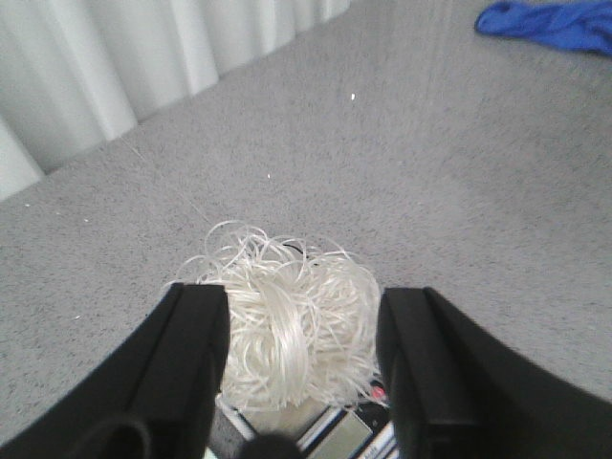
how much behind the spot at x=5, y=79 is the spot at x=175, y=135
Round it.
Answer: My estimate is 12 cm.
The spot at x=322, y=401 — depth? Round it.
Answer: About 35 cm.
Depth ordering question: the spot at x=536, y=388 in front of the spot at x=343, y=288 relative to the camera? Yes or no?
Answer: yes
